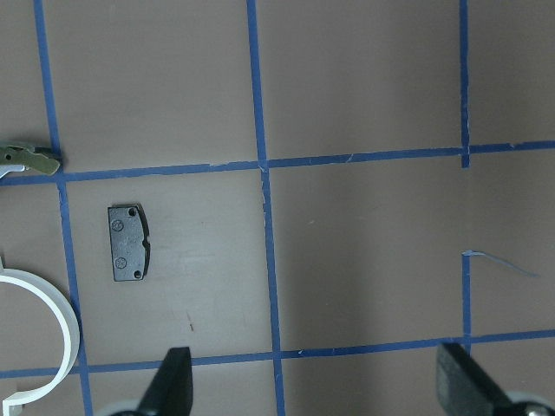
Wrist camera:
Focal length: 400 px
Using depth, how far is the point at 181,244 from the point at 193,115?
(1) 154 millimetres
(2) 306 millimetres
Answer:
(1)
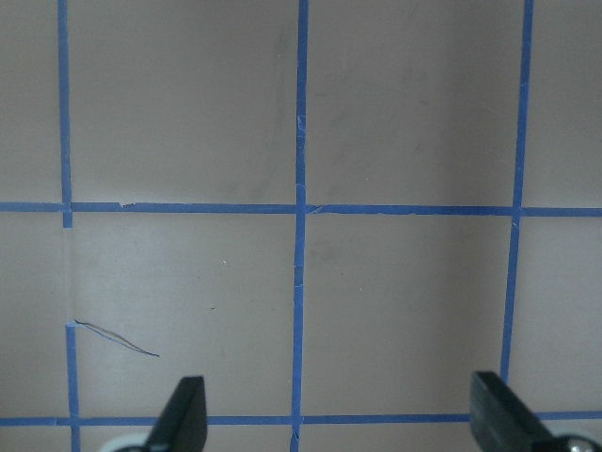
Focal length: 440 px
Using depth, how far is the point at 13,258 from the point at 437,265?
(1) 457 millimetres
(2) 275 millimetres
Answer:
(1)
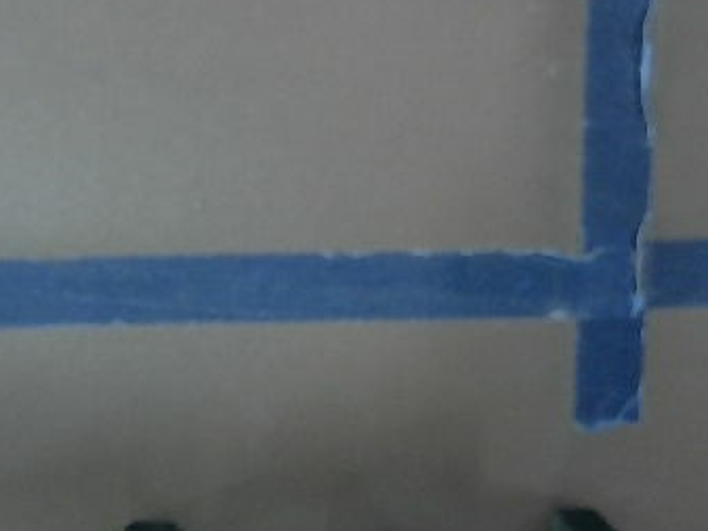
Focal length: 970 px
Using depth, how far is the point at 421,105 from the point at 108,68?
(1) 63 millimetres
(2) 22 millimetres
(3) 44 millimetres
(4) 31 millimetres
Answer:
(3)
